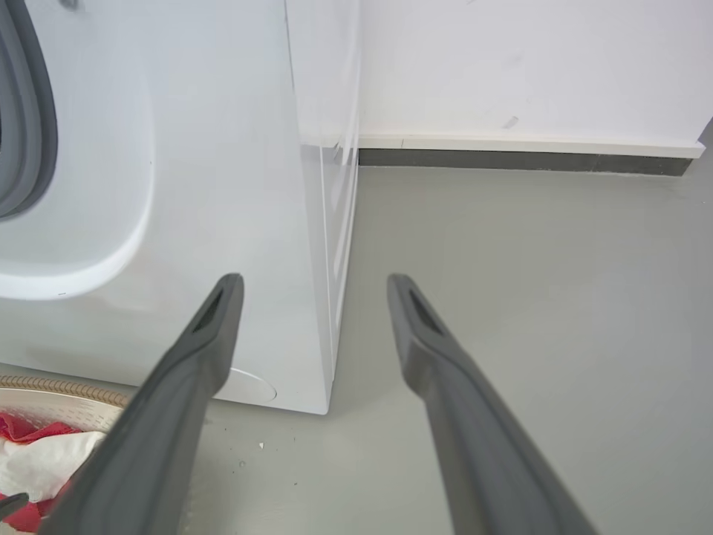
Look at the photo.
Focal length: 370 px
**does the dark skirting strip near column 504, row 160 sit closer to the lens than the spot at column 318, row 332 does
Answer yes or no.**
No.

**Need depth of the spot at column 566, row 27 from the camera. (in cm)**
About 64.2 centimetres.

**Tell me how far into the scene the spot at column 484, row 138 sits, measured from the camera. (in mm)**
About 794 millimetres.

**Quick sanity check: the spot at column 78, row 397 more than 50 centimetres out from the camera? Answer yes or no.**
No.

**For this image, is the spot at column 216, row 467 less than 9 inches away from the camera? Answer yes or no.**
No.

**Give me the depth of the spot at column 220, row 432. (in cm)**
About 46.0 centimetres.

